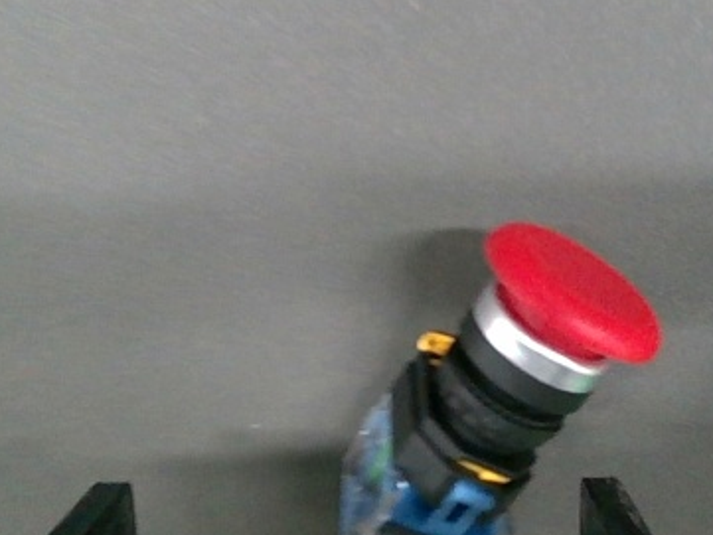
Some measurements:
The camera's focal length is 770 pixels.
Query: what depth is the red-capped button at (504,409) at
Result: 14.4cm
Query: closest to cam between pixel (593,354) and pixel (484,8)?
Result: pixel (593,354)
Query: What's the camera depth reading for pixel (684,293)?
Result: 17.8cm
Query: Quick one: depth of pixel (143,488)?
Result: 20.1cm
